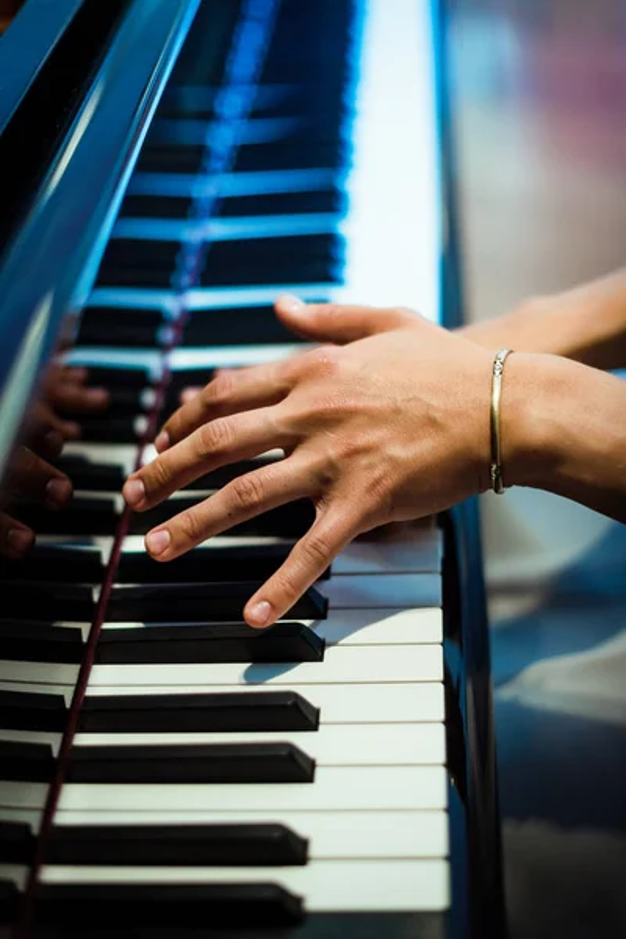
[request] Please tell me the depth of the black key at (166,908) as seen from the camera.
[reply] roughly 0.579m
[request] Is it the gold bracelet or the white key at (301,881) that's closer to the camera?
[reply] the white key
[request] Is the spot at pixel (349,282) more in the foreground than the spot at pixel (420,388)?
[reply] no
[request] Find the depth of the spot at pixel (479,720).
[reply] roughly 0.670m
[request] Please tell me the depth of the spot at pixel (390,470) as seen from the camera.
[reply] roughly 0.691m
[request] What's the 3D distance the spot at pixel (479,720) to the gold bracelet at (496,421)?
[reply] roughly 0.127m
